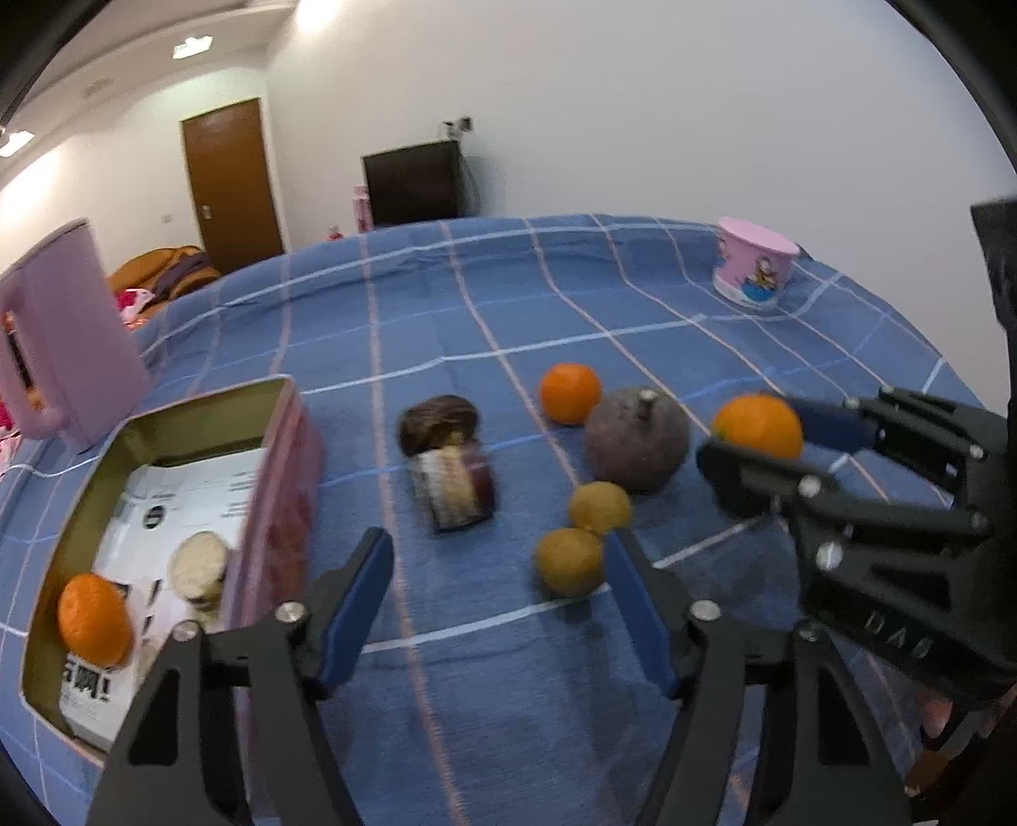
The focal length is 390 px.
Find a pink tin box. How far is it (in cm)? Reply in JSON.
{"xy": [279, 482], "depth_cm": 14.1}
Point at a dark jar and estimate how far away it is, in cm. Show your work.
Position in the image: (455, 486)
Edges: (409, 471), (484, 455)
Size in pixels = √((484 - 409)² + (471 - 455)²) = 77 px
Actual size ≈ 3.2 cm
Depth = focal length × actual size / size in pixels = 390 × 3.2 / 77 = 16.2 cm
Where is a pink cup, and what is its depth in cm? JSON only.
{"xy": [752, 260], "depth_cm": 31.5}
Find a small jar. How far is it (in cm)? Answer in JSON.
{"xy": [200, 568], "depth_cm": 11.3}
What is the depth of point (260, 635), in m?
0.062
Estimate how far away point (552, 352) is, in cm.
27.3
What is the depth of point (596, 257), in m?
0.384
